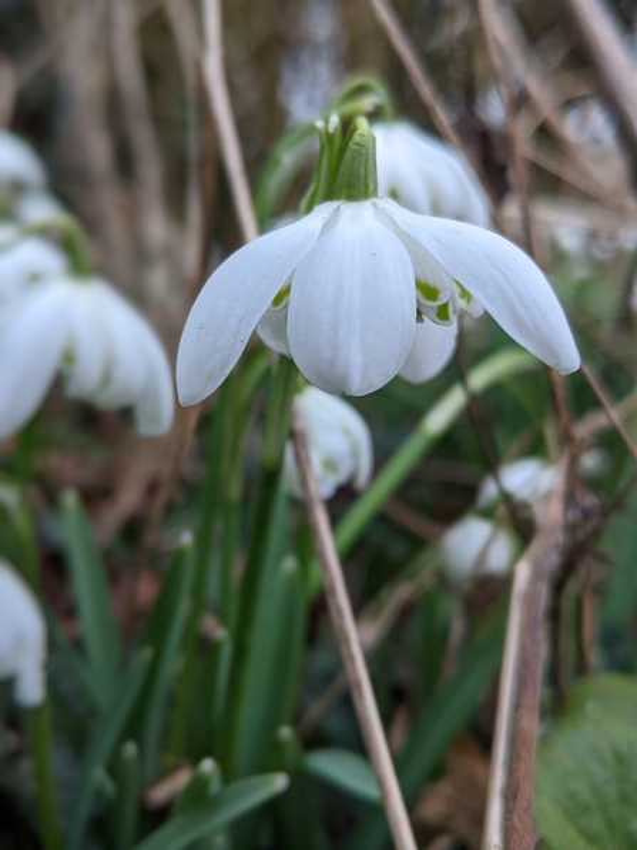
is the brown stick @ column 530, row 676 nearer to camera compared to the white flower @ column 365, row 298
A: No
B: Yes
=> A
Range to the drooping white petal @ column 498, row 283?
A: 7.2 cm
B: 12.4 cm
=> B
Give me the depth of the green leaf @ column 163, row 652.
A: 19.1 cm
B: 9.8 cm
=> A
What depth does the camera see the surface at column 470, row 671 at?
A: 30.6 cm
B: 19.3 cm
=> B
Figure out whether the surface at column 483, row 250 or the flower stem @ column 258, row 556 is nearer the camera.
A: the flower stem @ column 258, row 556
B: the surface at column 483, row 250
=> B
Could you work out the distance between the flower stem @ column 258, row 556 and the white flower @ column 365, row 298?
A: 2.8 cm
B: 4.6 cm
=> B
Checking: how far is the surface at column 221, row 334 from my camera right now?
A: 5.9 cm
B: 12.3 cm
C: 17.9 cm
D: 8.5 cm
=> B
